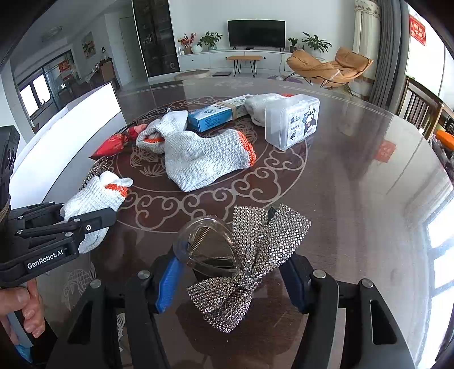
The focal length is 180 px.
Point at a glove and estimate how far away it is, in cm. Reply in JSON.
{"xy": [196, 160], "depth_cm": 17.1}
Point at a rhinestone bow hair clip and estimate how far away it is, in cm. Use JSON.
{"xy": [264, 243], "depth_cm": 9.4}
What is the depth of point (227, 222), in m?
0.16
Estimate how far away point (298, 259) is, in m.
0.09
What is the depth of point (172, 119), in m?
0.22
